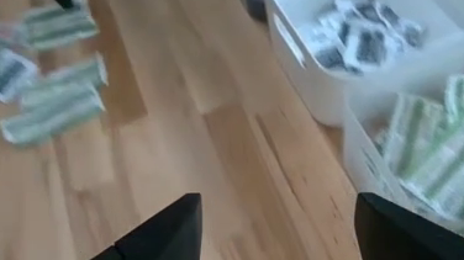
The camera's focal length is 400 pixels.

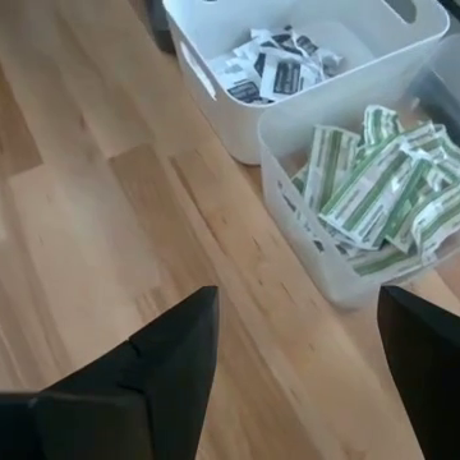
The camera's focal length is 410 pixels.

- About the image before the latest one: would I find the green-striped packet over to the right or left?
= left
